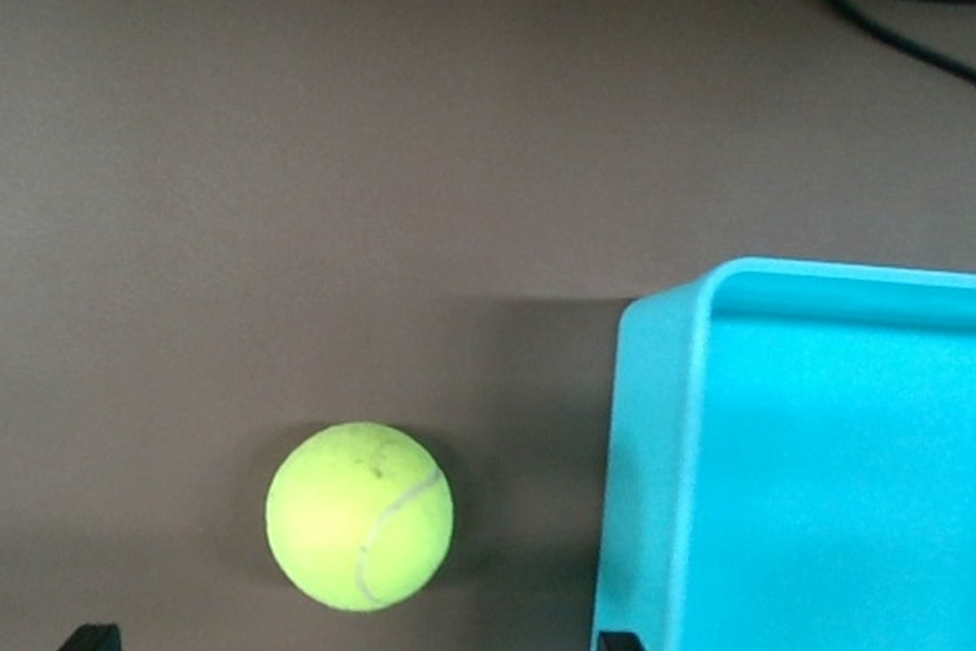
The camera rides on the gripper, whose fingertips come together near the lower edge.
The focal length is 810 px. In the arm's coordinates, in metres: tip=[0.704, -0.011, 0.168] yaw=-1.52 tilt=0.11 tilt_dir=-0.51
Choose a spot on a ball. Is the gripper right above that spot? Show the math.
Ball: pixel (361, 516)
Going straight down, the gripper lands at: (364, 534)
Error right in the picture ≈ -0.001 m
Error up in the picture ≈ 0.006 m
Picture right, in the arm's axes = (cos(yaw), sin(yaw)) = (cos(-1.52), sin(-1.52)) = (0.051, -0.999)
Picture up, in the arm's axes = (-sin(yaw), cos(yaw)) = (0.999, 0.051)
Move = error right × picture right + error up × picture up = -0.001 × (0.051, -0.999) + 0.006 × (0.999, 0.051) = (0.006, 0.001) m
Target = tip + move = (0.704, -0.011) + (0.006, 0.001) = (0.710, -0.010) m
Length of the move = √(0.006² + 0.001²) = 0.006 m
Lined up (within 0.02 m)? 0.006 < 0.02, so yes
